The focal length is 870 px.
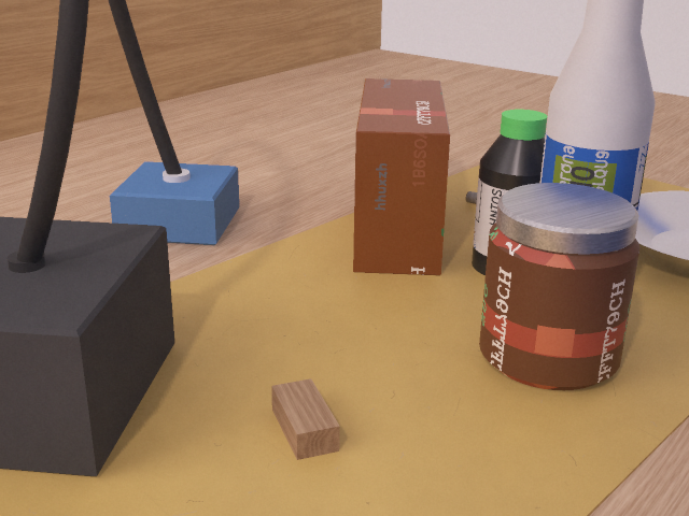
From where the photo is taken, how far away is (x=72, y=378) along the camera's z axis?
0.379m

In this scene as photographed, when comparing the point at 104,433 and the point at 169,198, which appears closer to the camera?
the point at 104,433

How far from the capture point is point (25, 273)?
1.383 feet

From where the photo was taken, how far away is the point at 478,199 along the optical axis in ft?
1.969

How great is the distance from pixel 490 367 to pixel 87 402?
0.745 ft

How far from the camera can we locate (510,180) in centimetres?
57.2

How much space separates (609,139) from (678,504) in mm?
204

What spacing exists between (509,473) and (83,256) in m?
0.236

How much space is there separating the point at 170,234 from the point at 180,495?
29.1 centimetres

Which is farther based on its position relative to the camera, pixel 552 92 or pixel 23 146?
pixel 23 146

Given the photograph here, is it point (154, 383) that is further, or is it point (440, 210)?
point (440, 210)

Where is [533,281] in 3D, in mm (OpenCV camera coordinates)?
(98, 12, 448)

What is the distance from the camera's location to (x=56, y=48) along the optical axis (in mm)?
366

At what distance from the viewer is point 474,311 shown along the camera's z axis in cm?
55.9

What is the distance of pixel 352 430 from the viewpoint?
439 millimetres

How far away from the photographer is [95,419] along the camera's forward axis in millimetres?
393

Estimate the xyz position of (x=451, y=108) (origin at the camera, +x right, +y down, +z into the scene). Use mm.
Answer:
(129, -181, 1044)
